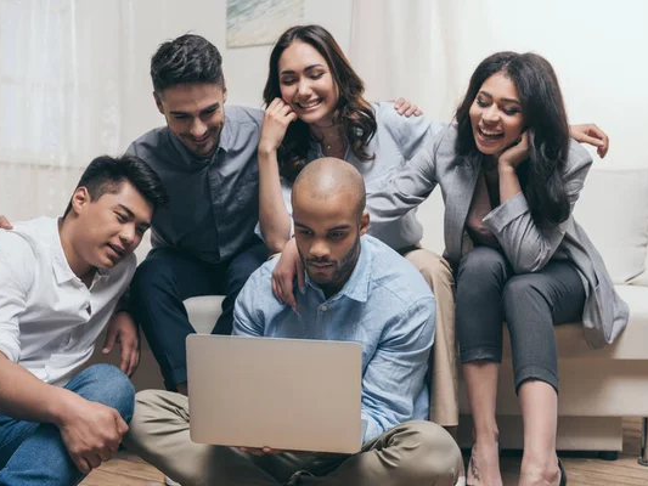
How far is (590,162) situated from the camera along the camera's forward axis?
1864mm

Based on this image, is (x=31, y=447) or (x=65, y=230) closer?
(x=31, y=447)

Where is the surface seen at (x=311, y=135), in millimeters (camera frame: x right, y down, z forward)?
(-32, -281, 2131)

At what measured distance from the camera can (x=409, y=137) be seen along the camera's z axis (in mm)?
2140

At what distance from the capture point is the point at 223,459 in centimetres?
159

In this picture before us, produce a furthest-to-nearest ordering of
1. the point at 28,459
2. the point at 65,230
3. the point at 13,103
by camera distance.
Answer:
the point at 13,103
the point at 65,230
the point at 28,459

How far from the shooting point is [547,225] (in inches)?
72.2

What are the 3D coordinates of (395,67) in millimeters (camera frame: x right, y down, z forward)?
(268, -657, 3061)

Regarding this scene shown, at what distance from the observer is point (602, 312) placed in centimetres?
192

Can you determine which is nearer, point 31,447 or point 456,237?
point 31,447

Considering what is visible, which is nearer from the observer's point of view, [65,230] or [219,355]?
[219,355]

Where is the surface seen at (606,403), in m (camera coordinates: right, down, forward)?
(0.70, 0.40, 2.05)

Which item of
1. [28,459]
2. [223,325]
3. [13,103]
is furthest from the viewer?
[13,103]

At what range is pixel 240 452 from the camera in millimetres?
1597

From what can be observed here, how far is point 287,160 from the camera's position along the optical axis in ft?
6.90

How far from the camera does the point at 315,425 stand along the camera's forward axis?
1.37m

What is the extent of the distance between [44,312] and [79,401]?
0.83 ft

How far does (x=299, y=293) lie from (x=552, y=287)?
585mm

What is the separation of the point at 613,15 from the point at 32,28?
209 cm

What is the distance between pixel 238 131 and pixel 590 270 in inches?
37.0

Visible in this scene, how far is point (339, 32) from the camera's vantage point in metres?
3.35

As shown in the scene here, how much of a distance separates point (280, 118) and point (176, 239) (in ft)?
1.40

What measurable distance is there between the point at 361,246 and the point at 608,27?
1.77m
